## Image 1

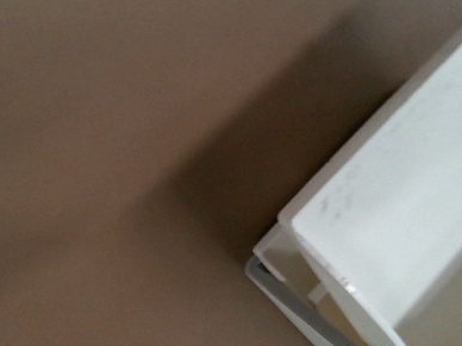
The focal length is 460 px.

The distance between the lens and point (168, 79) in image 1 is 346 millimetres.
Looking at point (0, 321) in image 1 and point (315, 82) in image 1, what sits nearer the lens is point (0, 321) in image 1.
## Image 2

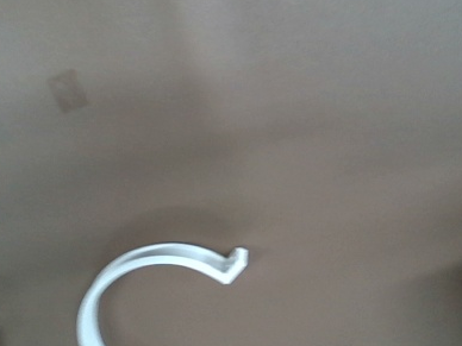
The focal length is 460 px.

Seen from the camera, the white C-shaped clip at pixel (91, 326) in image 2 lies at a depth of 409 millimetres.
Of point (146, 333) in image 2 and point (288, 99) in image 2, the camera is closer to point (288, 99) in image 2.
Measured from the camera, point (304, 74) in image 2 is 354 millimetres away.
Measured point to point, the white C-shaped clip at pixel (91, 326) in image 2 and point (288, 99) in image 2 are 265 millimetres apart.
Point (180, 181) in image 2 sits 377 millimetres from the camera.
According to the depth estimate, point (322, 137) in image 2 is 368 millimetres from the camera.
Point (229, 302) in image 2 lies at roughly 410 millimetres from the camera.
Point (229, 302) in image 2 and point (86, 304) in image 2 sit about 127 millimetres from each other.
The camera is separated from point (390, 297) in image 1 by 349 millimetres.
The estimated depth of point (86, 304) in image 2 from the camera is 399 millimetres.
